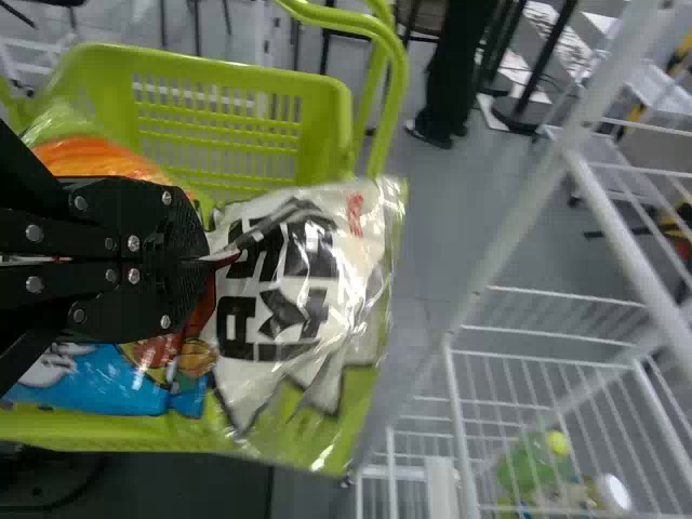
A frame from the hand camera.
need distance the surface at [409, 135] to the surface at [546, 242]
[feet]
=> 2.7 ft
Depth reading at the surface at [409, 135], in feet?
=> 6.8 ft
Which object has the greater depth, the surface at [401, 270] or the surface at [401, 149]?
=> The surface at [401, 149]
